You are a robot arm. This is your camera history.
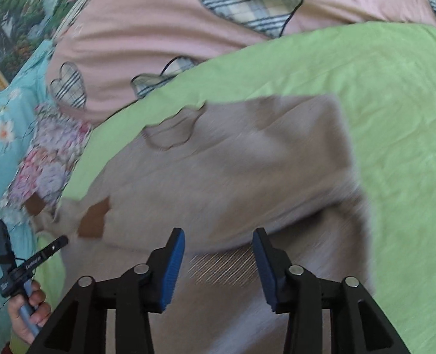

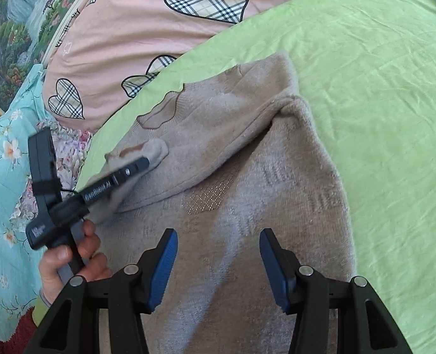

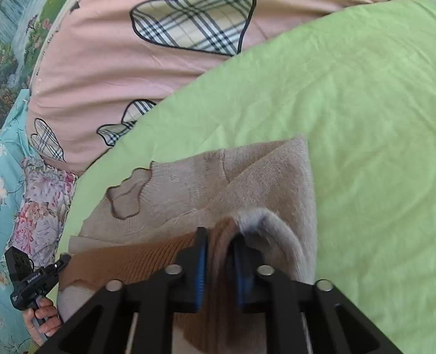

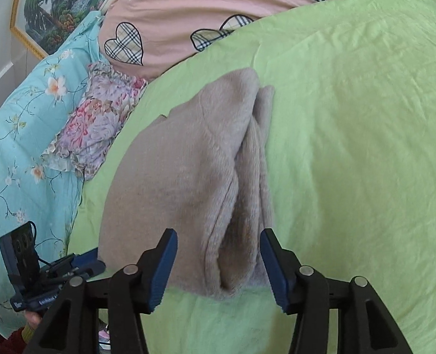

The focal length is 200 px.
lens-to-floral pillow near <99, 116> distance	586 mm
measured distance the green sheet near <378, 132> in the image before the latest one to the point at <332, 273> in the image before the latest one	116 mm
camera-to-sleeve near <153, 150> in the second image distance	266 mm
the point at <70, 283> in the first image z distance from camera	249 mm
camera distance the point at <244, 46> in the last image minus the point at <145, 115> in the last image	-140 mm
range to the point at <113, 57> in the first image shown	380 mm
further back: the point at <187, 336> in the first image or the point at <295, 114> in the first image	The point at <295, 114> in the first image
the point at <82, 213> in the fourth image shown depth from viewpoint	467 mm
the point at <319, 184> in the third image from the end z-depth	128 mm
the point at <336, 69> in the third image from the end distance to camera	184 mm
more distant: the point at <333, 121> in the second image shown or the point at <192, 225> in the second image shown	The point at <192, 225> in the second image shown
